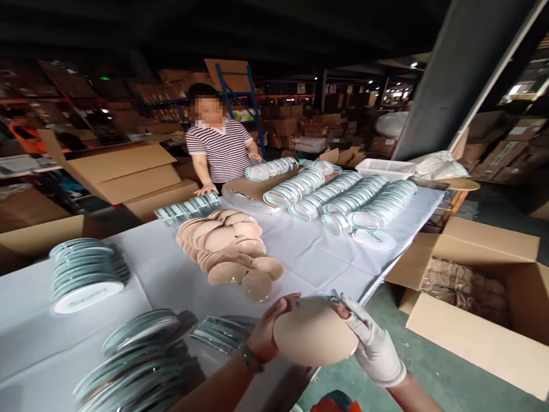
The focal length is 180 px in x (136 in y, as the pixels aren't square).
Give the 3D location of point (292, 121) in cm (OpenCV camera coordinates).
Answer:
(42.7, -259.2, 420.3)

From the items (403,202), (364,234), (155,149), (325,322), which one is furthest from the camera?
(155,149)

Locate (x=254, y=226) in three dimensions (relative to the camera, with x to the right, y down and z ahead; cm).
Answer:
(-8.5, 12.0, 80.8)

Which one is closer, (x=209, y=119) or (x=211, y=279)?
(x=211, y=279)

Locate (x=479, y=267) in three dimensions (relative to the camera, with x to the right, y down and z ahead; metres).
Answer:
(1.715, 0.685, 1.373)

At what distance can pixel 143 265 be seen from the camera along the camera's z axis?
2.896 feet

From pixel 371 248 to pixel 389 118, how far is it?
2.757 m

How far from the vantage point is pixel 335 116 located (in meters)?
3.894

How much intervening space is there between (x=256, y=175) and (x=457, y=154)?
1700 millimetres

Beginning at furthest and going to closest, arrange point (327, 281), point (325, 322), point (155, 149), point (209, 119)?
point (155, 149) → point (209, 119) → point (327, 281) → point (325, 322)

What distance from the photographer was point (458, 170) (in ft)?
4.158

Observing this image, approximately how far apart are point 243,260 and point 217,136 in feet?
3.673

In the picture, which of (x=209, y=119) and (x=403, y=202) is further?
(x=209, y=119)

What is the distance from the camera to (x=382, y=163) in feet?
4.864

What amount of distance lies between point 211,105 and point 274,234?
1067 millimetres

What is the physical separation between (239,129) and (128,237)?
1.172 meters

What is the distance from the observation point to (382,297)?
1.277 metres

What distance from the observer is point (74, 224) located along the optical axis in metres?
1.729

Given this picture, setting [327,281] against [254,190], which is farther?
[254,190]

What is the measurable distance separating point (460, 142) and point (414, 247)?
1.185m

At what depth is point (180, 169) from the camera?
2.712 meters

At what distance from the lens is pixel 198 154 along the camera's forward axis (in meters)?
1.349

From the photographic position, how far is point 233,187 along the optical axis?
1264 millimetres
